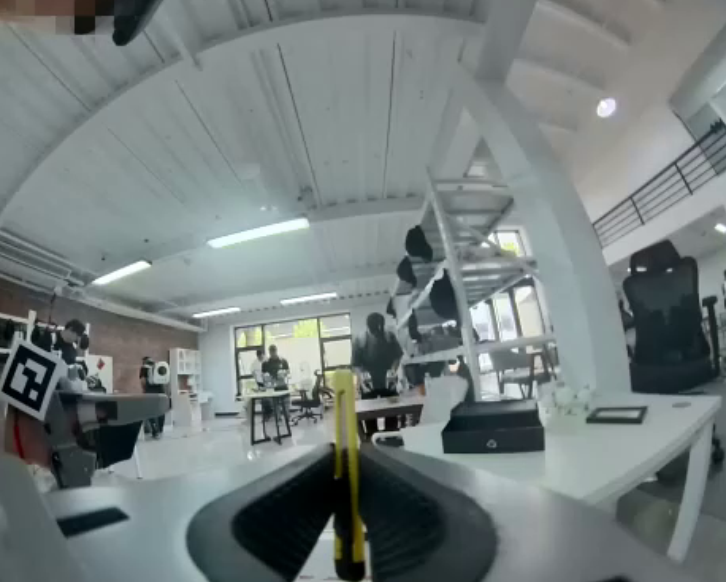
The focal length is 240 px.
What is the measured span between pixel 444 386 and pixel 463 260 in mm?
652

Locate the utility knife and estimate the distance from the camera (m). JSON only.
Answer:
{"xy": [349, 471], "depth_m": 0.089}

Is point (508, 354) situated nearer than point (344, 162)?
Yes

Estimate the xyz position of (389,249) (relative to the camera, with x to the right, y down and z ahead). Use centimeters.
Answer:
(47.4, -75.2, 433.7)

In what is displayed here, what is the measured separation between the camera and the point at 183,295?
4411mm

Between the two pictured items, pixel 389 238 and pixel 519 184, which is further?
pixel 389 238

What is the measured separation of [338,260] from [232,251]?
6.136 ft

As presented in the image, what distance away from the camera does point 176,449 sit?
2.546 metres

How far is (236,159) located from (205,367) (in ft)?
15.179

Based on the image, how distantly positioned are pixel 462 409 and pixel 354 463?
2.265 feet

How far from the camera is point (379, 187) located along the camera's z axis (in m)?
2.766

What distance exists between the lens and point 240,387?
4.462m

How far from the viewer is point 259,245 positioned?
11.375 ft

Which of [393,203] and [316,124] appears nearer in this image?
[316,124]

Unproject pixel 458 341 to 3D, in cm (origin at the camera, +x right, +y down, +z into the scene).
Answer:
(80.9, 41.1, 189.3)

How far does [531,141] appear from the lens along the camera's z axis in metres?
1.066

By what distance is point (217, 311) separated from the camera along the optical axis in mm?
4634

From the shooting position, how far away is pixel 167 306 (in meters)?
4.355

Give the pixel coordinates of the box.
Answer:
(495, 425)
